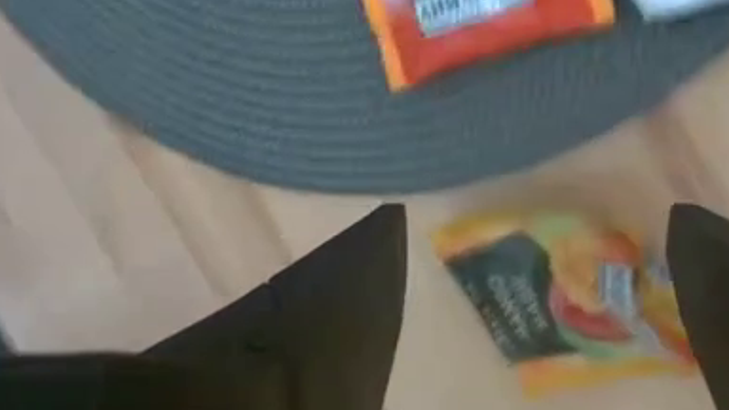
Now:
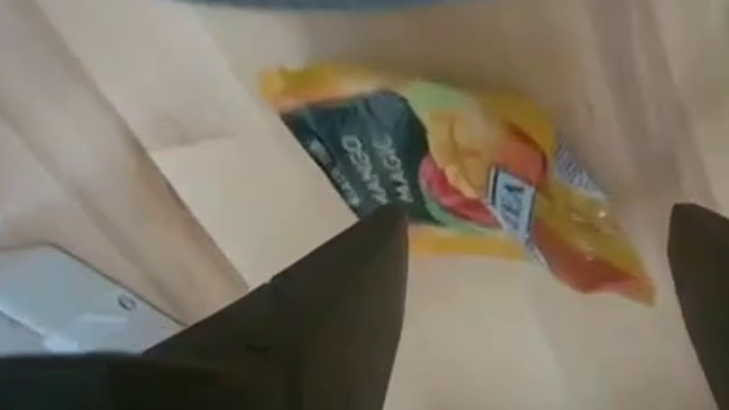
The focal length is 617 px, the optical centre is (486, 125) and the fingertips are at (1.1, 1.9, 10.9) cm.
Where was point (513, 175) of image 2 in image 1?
[614, 262]
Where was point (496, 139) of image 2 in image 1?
[600, 244]
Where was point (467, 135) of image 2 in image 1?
[579, 248]
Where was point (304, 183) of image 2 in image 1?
[473, 348]
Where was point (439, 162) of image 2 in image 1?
[562, 283]
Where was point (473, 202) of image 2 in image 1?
[597, 316]
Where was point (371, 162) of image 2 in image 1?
[511, 297]
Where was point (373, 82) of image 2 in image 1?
[507, 225]
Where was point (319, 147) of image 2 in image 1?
[473, 287]
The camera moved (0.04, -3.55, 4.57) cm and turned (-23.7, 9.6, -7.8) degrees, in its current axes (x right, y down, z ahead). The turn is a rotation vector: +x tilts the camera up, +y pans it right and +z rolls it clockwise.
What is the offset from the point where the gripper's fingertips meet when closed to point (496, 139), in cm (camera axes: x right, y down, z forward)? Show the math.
In image 1: (600, 244)
Lens distortion: small
Corrected for the turn = (600, 244) rotated by (23.7, -9.6, 7.8) degrees = (495, -7)
Shift in y = -7 - 139 = -146 px
Pixels from centre = -7 - 125 = -132 px
Depth = (focal length * move down - pixels from centre * move ahead) / shift = (617 * (-3.55) - (-132) * 4.57) / (-146) = (-2190.35 - (-603.24)) / (-146) = -1587.11 / (-146) = 10.9 cm
Right of the camera = (x - centre x) * depth / focal length = (496 - 486) * 10.9 / 617 = 0.2 cm
Down from the camera = (y - centre y) * depth / focal length = (139 - 125) * 10.9 / 617 = 0.2 cm
From the fingertips = (right, down, depth) - fingertips = (0.2, 0.2, 10.9) - (1.1, 1.9, 10.9) = (-0.9, -1.7, 0.0) cm
If I closed now, would that point be between the fingertips? maybe
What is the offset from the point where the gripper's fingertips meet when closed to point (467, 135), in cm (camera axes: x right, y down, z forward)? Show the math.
In image 1: (579, 248)
Lens distortion: small
Corrected for the turn = (579, 248) rotated by (23.7, -9.6, 7.8) degrees = (474, -6)
Shift in y = -6 - 135 = -141 px
Pixels from centre = -6 - 125 = -131 px
Depth = (focal length * move down - pixels from centre * move ahead) / shift = (617 * (-3.55) - (-131) * 4.57) / (-141) = (-2190.35 - (-598.67)) / (-141) = -1591.68 / (-141) = 11.3 cm
Right of the camera = (x - centre x) * depth / focal length = (467 - 486) * 11.3 / 617 = -0.3 cm
Down from the camera = (y - centre y) * depth / focal length = (135 - 125) * 11.3 / 617 = 0.2 cm
From the fingertips = (right, down, depth) - fingertips = (-0.3, 0.2, 11.3) - (1.1, 1.9, 10.9) = (-1.4, -1.7, 0.4) cm
If I closed now, would that point be between the fingertips? maybe
